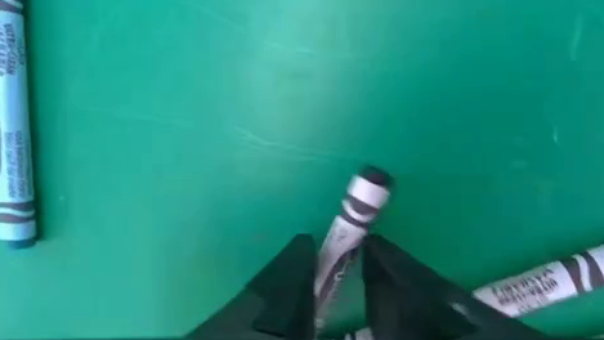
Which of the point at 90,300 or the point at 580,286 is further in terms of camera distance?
the point at 90,300

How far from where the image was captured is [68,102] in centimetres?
12.3

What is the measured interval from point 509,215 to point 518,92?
32 mm

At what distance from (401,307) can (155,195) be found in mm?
80

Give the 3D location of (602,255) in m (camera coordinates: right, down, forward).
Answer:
(0.076, 0.022, 0.105)

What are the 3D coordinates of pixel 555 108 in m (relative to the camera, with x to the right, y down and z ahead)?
(0.063, -0.015, 0.104)

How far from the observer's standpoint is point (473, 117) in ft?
0.35

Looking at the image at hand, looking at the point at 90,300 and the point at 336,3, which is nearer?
the point at 336,3

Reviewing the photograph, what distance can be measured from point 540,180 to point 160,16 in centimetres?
11.1

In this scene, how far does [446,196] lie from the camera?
0.11 metres

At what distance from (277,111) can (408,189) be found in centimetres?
4.1

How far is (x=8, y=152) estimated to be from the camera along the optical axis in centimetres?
12.4

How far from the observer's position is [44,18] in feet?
0.40

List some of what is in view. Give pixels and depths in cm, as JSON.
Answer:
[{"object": "grey crayon", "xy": [350, 226], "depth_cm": 11.0}, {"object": "green table", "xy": [206, 76], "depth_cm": 11.6}]

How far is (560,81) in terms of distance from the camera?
0.10 meters

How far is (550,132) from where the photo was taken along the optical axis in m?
0.10

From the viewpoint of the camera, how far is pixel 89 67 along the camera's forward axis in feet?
0.40
